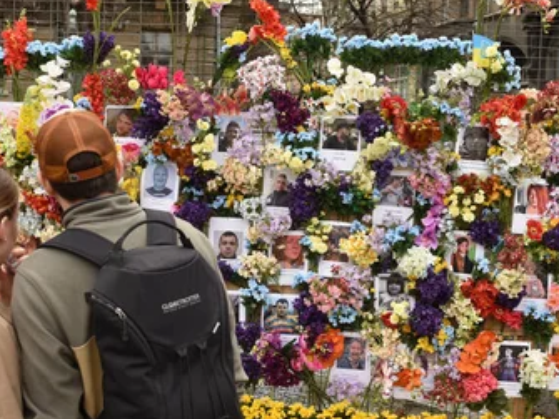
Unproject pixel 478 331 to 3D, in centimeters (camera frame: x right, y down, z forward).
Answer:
(117, 72, 562)

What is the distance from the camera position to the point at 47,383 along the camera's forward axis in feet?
7.86

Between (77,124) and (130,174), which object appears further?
(130,174)

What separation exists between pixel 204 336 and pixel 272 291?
3.44m

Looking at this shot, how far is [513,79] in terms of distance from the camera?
18.6 feet

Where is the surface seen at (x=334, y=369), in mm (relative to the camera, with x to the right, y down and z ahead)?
(332, 964, 5783)

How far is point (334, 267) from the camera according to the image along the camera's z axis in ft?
18.7

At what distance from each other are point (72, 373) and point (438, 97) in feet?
12.1

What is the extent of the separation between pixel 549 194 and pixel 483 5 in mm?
1257

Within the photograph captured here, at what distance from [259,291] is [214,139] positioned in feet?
3.11

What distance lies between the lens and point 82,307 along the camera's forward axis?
2.43 meters

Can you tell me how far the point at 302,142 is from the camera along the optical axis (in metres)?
5.72

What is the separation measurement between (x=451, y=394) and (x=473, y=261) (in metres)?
0.79

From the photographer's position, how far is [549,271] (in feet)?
18.2

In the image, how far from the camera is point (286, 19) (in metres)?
16.4

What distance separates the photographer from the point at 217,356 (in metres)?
2.55

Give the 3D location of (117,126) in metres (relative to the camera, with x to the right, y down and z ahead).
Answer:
(-0.99, -0.51, 5.97)

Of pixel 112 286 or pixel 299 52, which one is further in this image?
pixel 299 52

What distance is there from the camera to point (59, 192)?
262cm

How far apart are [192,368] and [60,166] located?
64 cm

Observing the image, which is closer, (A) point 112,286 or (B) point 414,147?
(A) point 112,286
